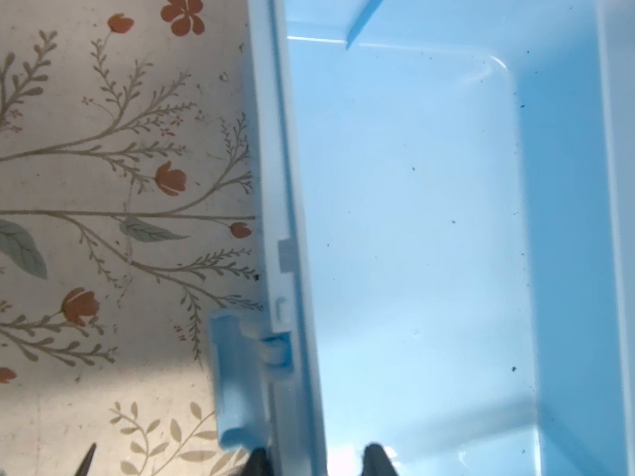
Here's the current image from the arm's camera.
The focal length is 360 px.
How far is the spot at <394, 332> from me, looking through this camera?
0.148 m.
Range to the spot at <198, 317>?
0.142 m.
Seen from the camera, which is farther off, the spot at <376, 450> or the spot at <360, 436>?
The spot at <360, 436>.
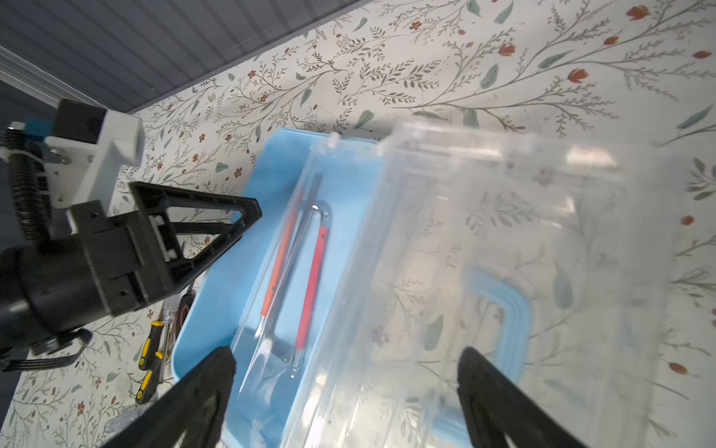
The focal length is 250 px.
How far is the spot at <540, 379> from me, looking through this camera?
0.192 m.
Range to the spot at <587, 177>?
0.216 m.
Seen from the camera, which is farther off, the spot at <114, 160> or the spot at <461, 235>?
The spot at <461, 235>.
